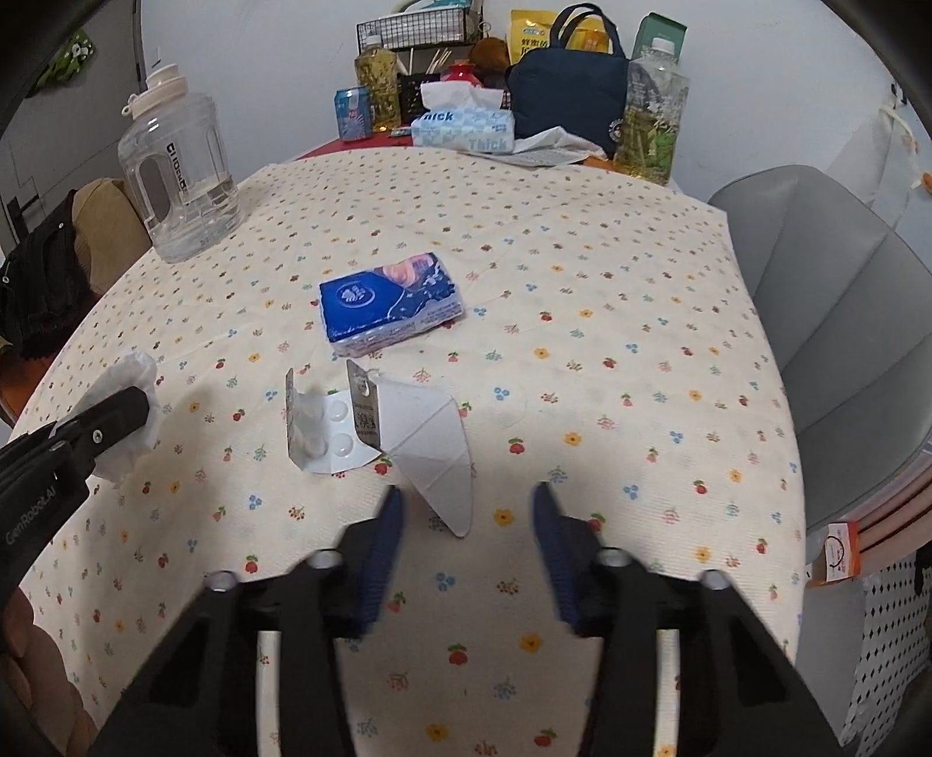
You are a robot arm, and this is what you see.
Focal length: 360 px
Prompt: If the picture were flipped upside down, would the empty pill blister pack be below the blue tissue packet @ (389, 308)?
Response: No.

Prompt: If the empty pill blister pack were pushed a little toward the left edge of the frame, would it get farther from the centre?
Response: Yes.

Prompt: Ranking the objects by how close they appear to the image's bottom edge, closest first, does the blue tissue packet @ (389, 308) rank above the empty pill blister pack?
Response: No.

